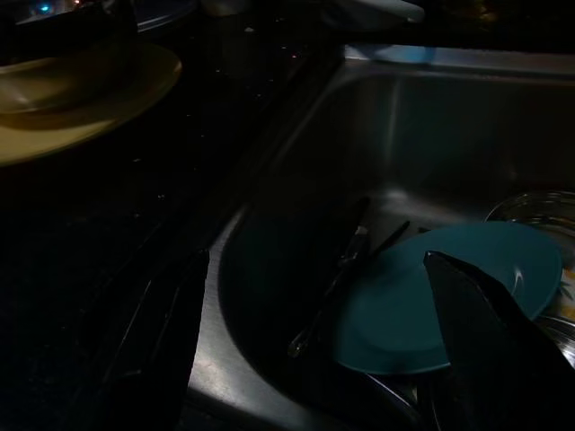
Q1. How far off is the round teal plate @ 395,304 from whoever took this picture?
A1. 37.2 centimetres.

Q2. Distance between pixel 299,143 and the round teal plate @ 395,304 please
A2. 19.4 centimetres.

Q3. Is pixel 404,222 more distant from the camera than 30 centimetres? Reply YES or NO.
A3. YES.

Q4. What is the distance between the camera and pixel 521,264?
A4. 31.5 centimetres.

Q5. For pixel 308,28 and pixel 34,382, whose distance to the camera is larger?
A5. Pixel 308,28.

Q6. Estimate the camera's range to pixel 428,49.
A6. 38.9 centimetres.

Q7. which is deeper pixel 39,409 or pixel 299,143
A7. Pixel 299,143.

